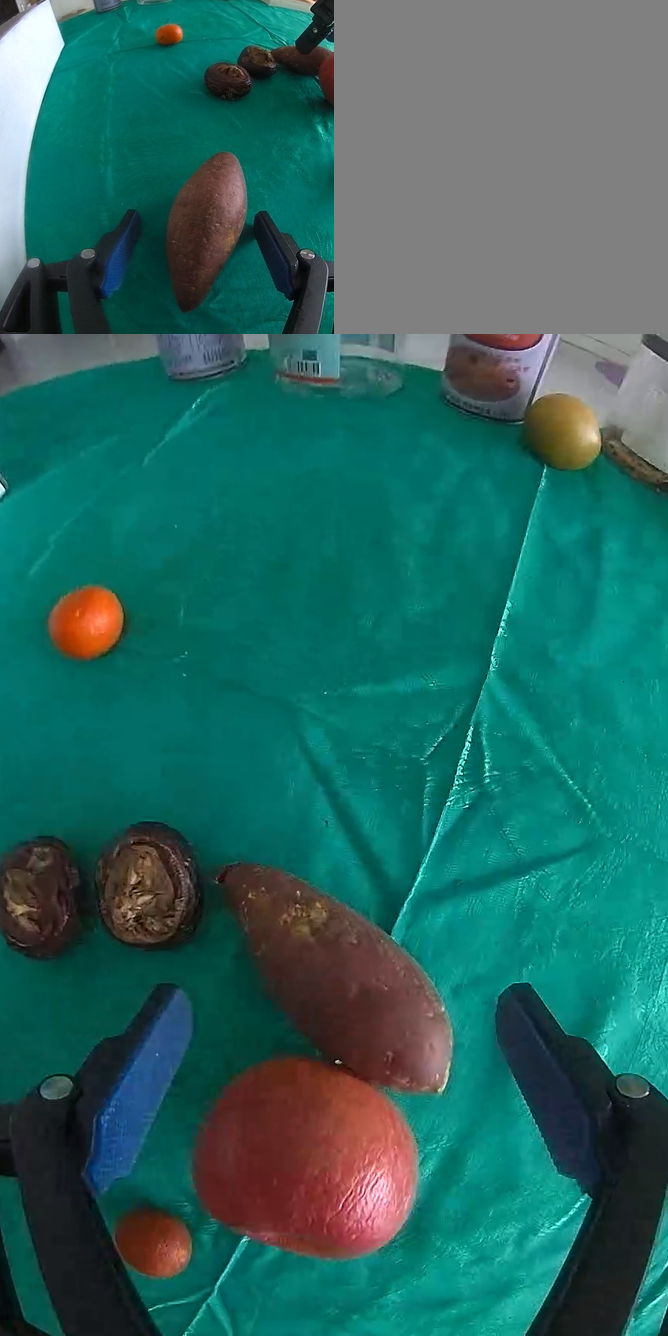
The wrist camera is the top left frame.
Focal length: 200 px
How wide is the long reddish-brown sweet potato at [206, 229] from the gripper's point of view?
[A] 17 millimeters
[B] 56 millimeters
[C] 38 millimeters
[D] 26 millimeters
C
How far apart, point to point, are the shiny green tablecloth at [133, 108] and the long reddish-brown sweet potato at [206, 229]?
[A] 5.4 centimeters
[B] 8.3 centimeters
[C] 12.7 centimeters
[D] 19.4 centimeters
C
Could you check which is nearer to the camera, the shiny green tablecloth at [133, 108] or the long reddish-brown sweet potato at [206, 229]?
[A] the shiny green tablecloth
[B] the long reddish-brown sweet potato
B
